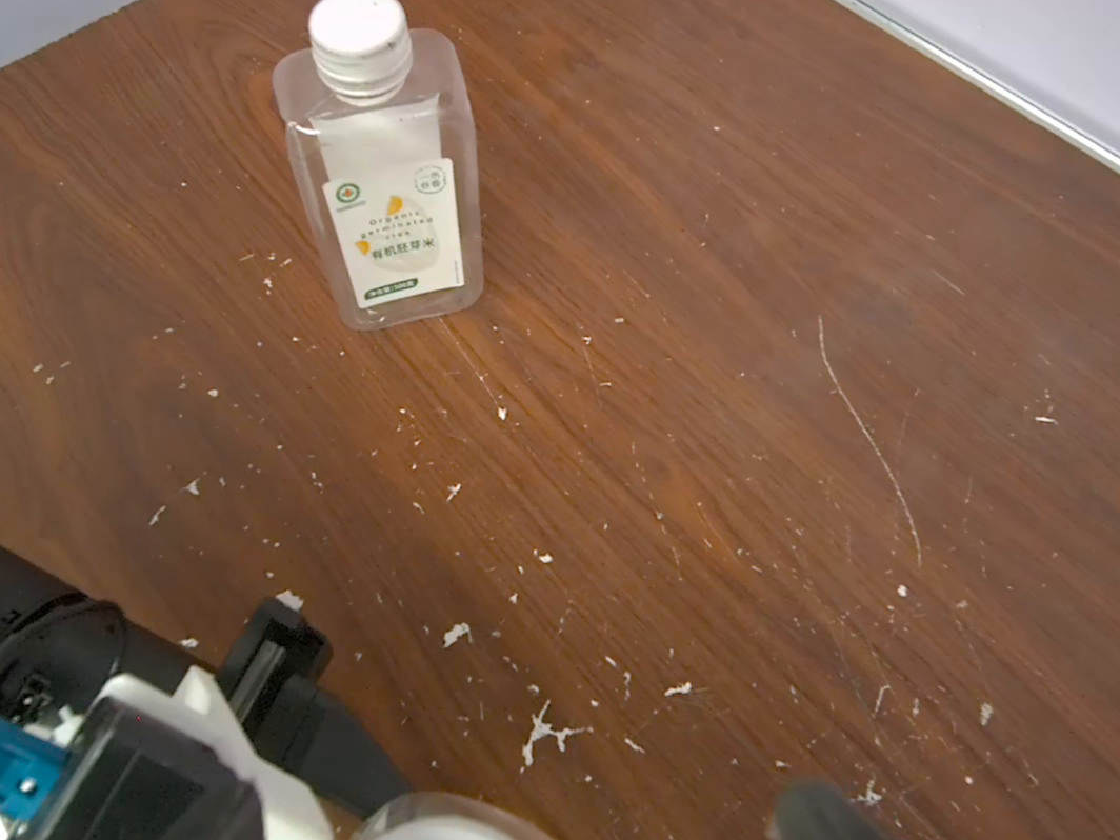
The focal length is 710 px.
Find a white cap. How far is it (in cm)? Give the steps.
Pixel: (360, 36)
Endpoints: (313, 53), (410, 37)
Span in pixels = √((410 - 313)² + (53 - 37)²) = 98 px
Actual span ≈ 3.9 cm
Depth = focal length · actual span / span in pixels = 710 · 3.9 / 98 = 28.3 cm
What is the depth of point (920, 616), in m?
0.347
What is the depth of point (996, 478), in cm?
38.3
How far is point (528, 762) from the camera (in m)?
0.314
